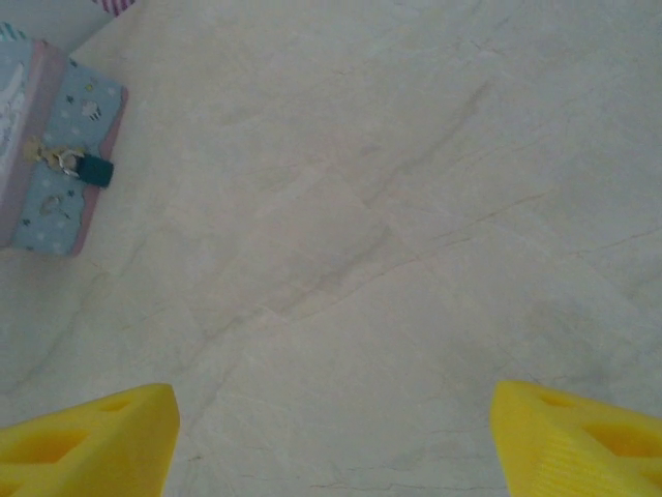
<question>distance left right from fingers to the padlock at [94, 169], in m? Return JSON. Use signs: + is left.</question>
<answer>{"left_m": 0.212}</answer>
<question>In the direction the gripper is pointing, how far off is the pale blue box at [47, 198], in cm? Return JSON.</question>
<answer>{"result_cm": 26.5}</answer>
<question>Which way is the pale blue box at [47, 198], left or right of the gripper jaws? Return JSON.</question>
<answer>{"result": "left"}</answer>
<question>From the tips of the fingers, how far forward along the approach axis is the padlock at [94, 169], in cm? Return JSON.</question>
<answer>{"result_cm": 29.0}</answer>
